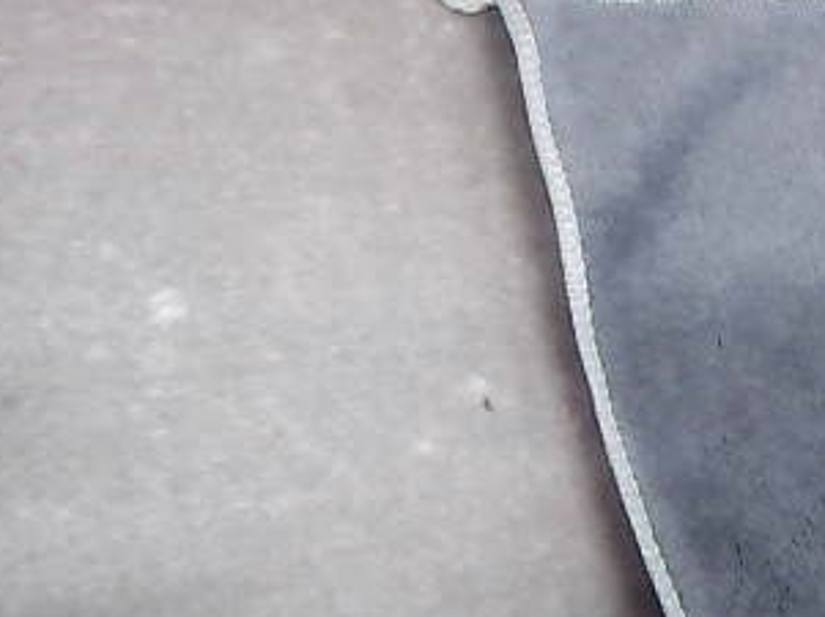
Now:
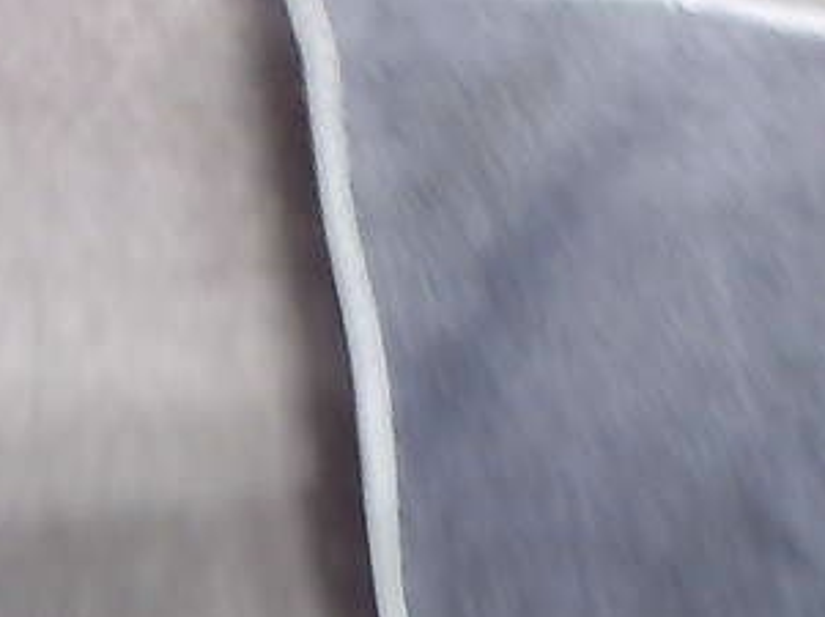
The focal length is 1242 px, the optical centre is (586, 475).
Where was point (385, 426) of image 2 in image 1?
[582, 261]
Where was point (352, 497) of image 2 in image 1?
[564, 301]
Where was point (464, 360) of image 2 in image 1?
[633, 223]
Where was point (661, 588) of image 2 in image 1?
[783, 359]
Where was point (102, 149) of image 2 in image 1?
[404, 115]
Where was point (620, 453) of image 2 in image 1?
[747, 277]
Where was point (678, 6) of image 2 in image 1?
out of view
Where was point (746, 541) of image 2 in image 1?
out of view
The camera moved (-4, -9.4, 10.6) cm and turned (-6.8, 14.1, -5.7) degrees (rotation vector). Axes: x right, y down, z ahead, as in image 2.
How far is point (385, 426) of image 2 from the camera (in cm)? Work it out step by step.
Match in image 1: (582, 261)
Lens distortion: small
With the camera's turn undone = (582, 261) rotated by (6.8, -14.1, 5.7) degrees = (296, 81)
Parallax in y = 81 - 426 = -345 px
Pixels from centre = 81 - 475 = -394 px
Depth = (focal length × move down - pixels from centre × move ahead) / parallax = (1242 × (-9.4) - (-394) × 10.6) / (-345) = (-11674.8 - (-4176.4)) / (-345) = -7498.4 / (-345) = 21.7 cm
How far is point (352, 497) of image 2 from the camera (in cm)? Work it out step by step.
Match in image 1: (564, 301)
Lens distortion: small
With the camera's turn undone = (564, 301) rotated by (6.8, -14.1, 5.7) degrees = (273, 121)
Parallax in y = 121 - 497 = -376 px
Pixels from centre = 121 - 475 = -354 px
Depth = (focal length × move down - pixels from centre × move ahead) / parallax = (1242 × (-9.4) - (-354) × 10.6) / (-376) = (-11674.8 - (-3752.4)) / (-376) = -7922.4 / (-376) = 21.1 cm
